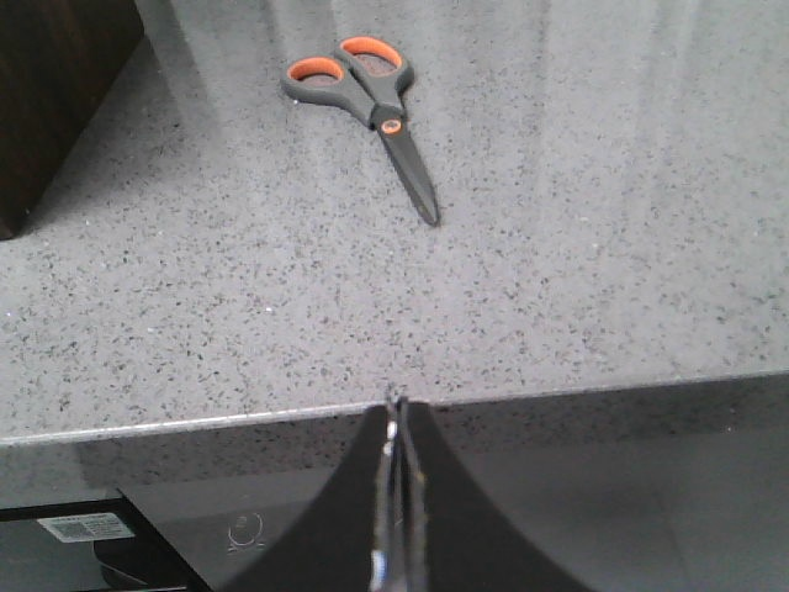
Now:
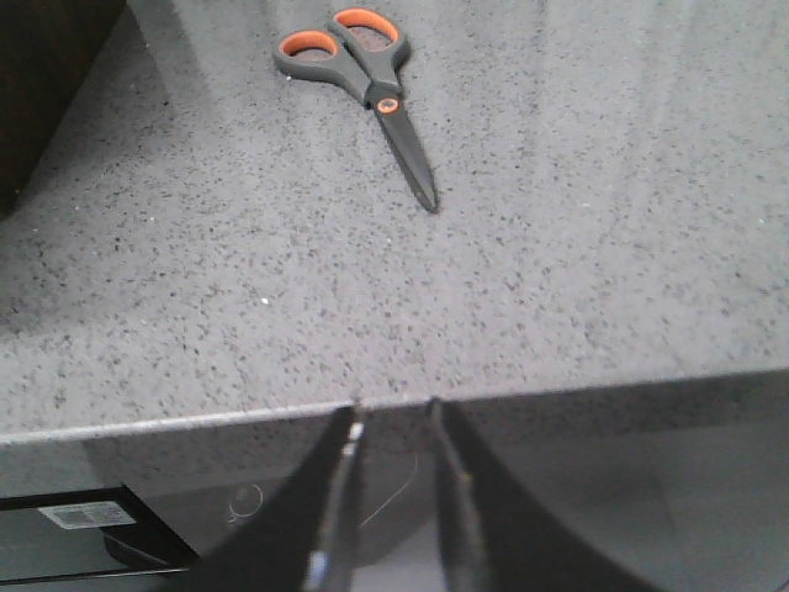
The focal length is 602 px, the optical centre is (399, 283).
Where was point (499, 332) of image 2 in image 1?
[499, 338]
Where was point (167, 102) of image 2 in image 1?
[177, 124]
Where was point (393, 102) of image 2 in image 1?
[397, 124]
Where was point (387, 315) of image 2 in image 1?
[388, 322]
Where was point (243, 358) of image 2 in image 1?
[246, 363]
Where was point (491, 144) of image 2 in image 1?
[491, 163]
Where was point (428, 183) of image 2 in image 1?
[430, 198]
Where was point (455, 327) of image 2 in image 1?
[455, 334]
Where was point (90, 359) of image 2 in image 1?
[95, 365]
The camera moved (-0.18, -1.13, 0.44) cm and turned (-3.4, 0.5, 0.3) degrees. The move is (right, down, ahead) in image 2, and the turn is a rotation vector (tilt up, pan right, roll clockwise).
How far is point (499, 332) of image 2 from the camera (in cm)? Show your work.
Match in image 1: (499, 338)
Lens distortion: small
Corrected for the turn = (499, 338) rotated by (3.4, -0.5, -0.3) degrees = (493, 302)
Disparity in y = 302 - 332 = -30 px
Pixels from centre = 302 - 283 = 19 px
Depth = (focal length × move down - pixels from centre × move ahead) / disparity = (602 × (-1.13) - 19 × 0.44) / (-30) = (-680.26 - 8.36) / (-30) = -688.62 / (-30) = 23.0 cm
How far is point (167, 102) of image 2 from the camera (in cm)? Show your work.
Match in image 1: (177, 124)
Lens distortion: small
Corrected for the turn = (177, 124) rotated by (3.4, -0.5, -0.3) degrees = (166, 86)
Disparity in y = 86 - 102 = -16 px
Pixels from centre = 86 - 283 = -197 px
Depth = (focal length × move down - pixels from centre × move ahead) / disparity = (602 × (-1.13) - (-197) × 0.44) / (-16) = (-680.26 - (-86.68)) / (-16) = -593.58 / (-16) = 37.1 cm
